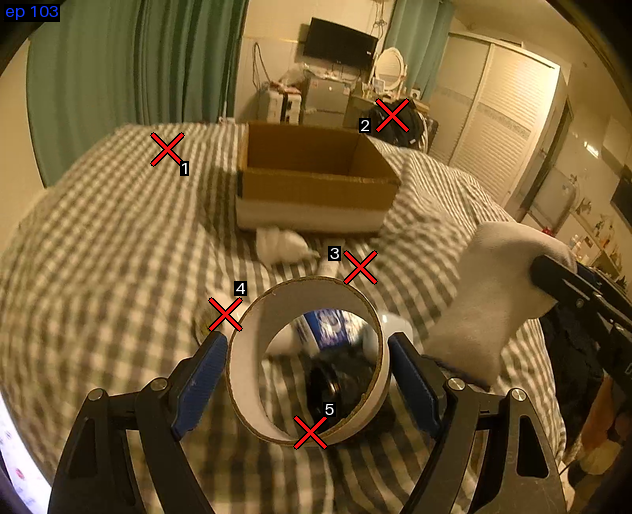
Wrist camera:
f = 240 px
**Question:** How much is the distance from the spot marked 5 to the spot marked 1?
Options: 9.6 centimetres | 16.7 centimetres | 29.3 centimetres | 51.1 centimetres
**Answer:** 51.1 centimetres

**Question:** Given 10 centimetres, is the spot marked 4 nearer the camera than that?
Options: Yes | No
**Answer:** No

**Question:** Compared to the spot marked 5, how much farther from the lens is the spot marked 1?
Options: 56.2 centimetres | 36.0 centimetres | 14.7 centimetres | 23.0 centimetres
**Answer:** 23.0 centimetres

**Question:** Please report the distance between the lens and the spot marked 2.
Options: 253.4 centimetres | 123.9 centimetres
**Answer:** 123.9 centimetres

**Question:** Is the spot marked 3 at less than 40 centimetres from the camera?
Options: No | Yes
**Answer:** Yes

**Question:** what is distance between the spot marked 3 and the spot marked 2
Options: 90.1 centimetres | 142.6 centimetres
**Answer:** 142.6 centimetres

